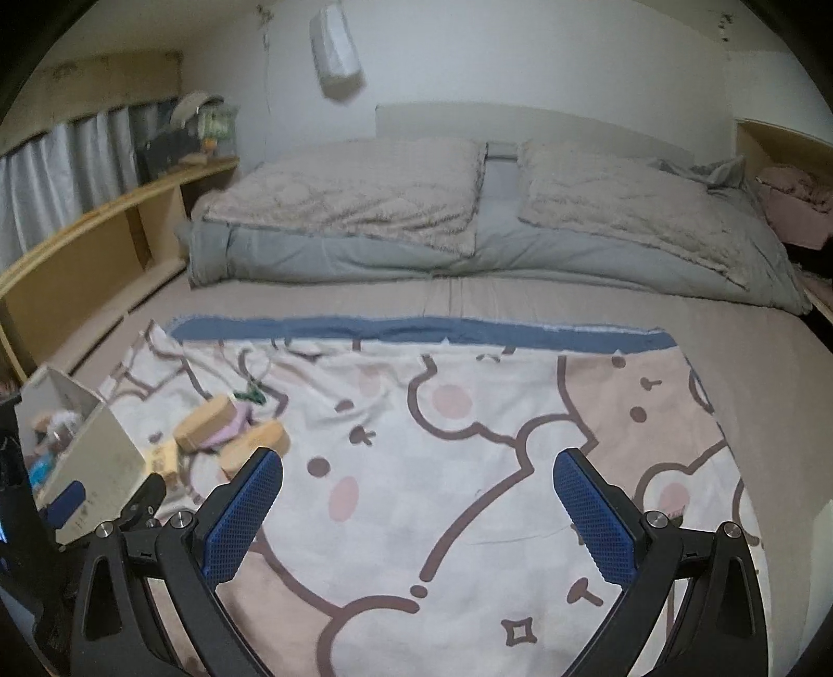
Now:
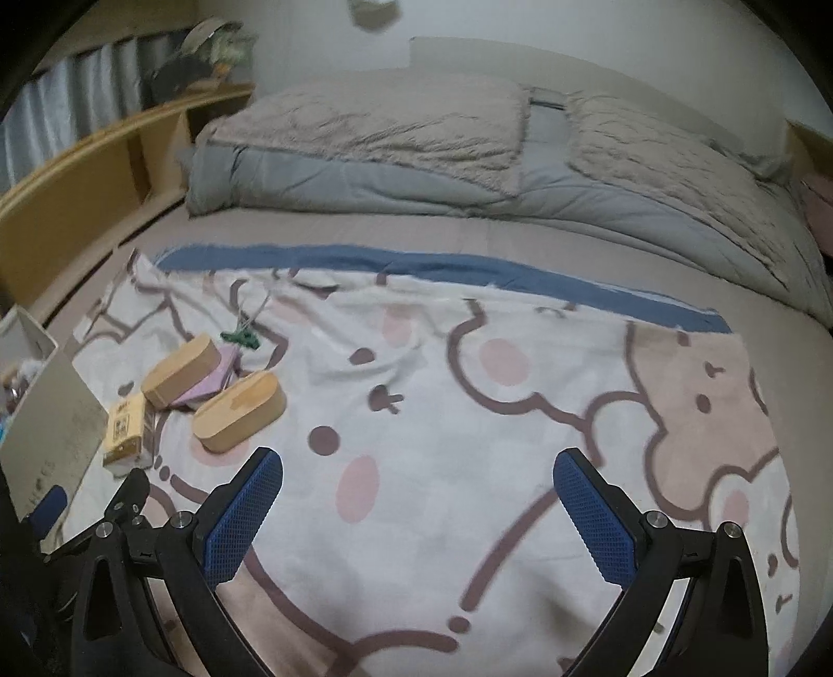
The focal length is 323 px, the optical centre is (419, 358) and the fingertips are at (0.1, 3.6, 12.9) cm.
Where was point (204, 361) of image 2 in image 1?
[224, 414]
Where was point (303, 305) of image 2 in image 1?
[298, 369]
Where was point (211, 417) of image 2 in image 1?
[233, 455]
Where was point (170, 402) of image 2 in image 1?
[198, 446]
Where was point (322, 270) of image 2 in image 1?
[310, 339]
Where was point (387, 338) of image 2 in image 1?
[362, 391]
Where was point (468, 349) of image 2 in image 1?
[423, 394]
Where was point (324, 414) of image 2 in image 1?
[318, 449]
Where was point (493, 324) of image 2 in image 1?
[443, 373]
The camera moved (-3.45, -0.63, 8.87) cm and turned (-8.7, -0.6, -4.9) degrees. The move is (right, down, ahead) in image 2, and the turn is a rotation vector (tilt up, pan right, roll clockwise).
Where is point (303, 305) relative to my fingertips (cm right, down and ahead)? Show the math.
Match in image 1: (298, 369)
Lens distortion: small
With the camera's turn undone = (298, 369) rotated by (8.7, 0.6, 4.9) degrees = (302, 310)
Shift in y = 310 − 305 = 5 px, too small to triangulate
Depth by eye ≈ 30.9 cm
Right of the camera ≈ -11.7 cm
Down from the camera ≈ -5.3 cm
Offset = (right, down, depth) − fingertips = (-11.7, -5.3, 30.9) − (0.1, 3.6, 12.9) = (-11.8, -8.9, 18.0) cm
Between the fingers? no
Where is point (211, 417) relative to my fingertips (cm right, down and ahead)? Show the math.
Match in image 1: (233, 455)
Lens distortion: too large to triangulate
Depth by eye ≈ 21.5 cm
Right of the camera ≈ -16.5 cm
Down from the camera ≈ 4.7 cm
Offset = (right, down, depth) − fingertips = (-16.5, 4.7, 21.5) − (0.1, 3.6, 12.9) = (-16.6, 1.1, 8.6) cm
Between the fingers? no
